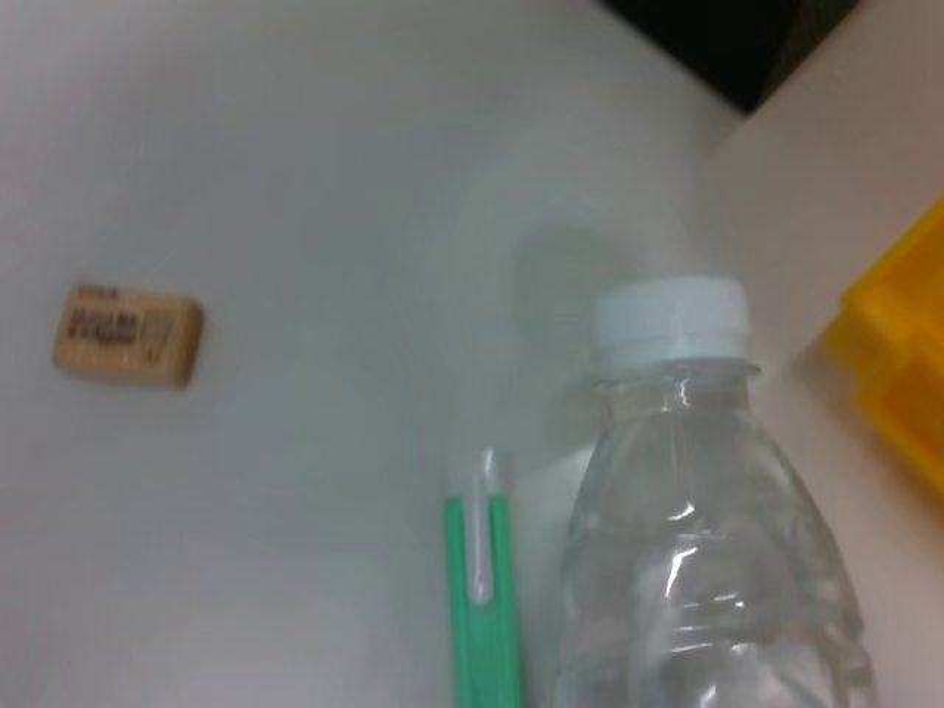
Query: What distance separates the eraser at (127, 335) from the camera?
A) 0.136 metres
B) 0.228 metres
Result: B
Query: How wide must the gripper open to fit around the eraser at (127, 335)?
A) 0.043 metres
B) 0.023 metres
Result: B
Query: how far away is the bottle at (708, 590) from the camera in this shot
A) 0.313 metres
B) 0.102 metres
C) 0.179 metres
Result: C
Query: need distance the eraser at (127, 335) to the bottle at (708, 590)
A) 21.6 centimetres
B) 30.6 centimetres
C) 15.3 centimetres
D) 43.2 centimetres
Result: C
